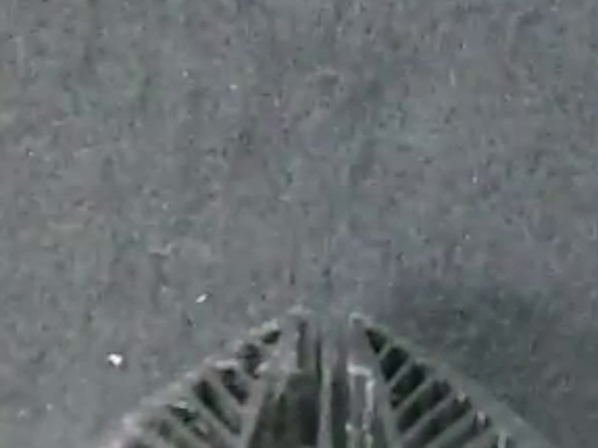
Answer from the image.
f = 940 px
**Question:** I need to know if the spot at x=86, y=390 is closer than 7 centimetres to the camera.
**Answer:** No

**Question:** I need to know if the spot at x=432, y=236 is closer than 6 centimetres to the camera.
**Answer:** No

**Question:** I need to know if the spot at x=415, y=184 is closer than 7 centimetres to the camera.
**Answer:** No

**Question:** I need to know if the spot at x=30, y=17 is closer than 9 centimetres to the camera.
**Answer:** No

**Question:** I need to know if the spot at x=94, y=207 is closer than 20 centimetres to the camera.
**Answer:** Yes

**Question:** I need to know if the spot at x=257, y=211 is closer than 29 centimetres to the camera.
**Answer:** Yes

